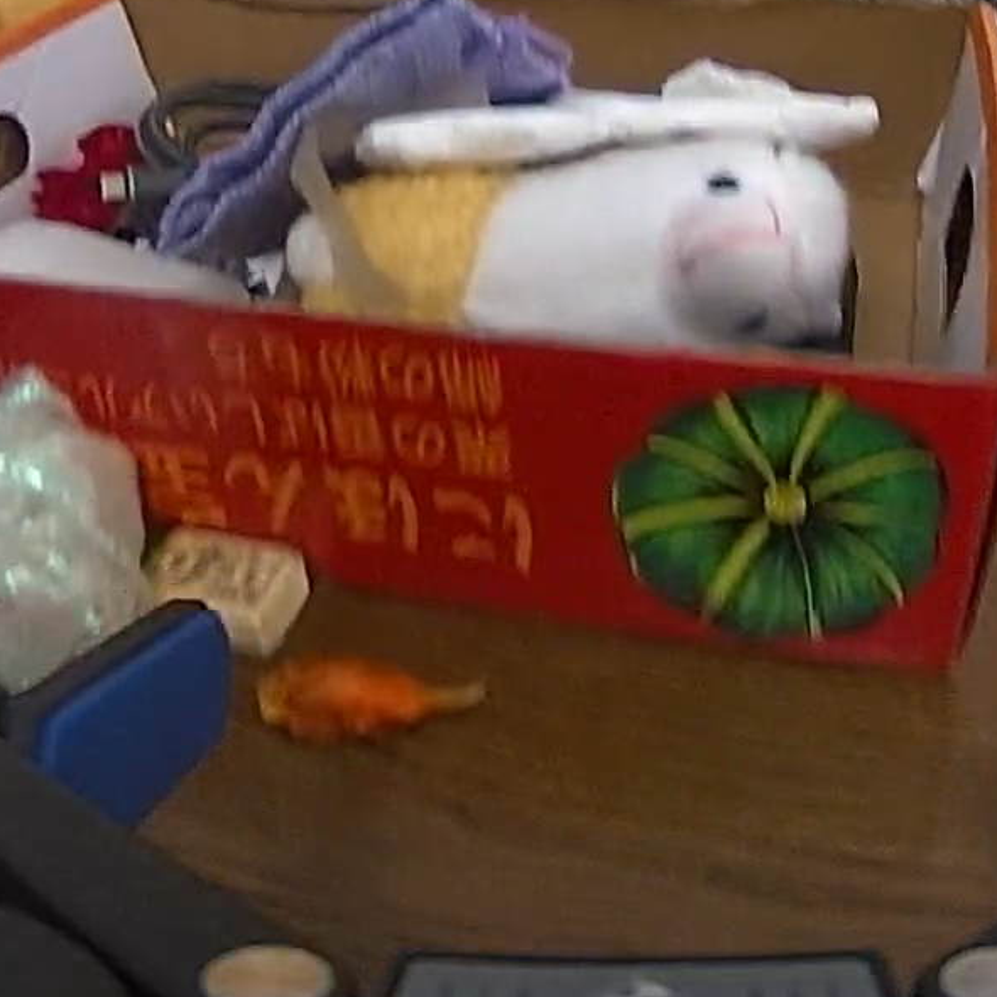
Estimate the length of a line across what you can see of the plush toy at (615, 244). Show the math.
True span ≈ 11.9 cm
Edges: (288, 244), (849, 244)
Span in the image = 849 - 288 = 561 px
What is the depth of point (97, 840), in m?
0.067
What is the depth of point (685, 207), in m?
0.247
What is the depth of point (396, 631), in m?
0.248
